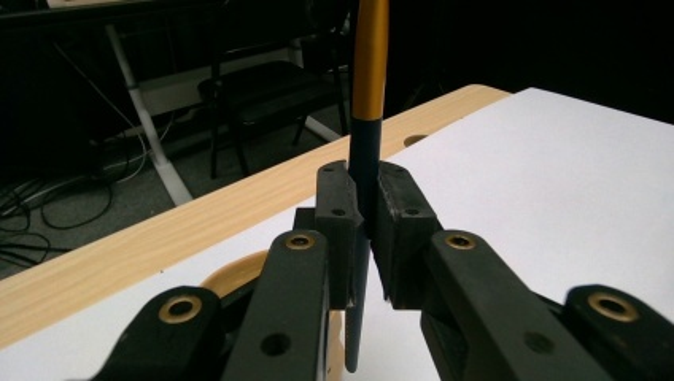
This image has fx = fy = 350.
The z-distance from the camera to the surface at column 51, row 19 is 714 mm.
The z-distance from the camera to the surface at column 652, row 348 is 49 mm.
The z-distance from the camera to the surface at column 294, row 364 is 46 mm.
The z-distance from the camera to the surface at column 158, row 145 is 1487 mm.
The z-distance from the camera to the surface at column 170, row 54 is 1574 mm.
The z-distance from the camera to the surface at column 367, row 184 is 101 mm.
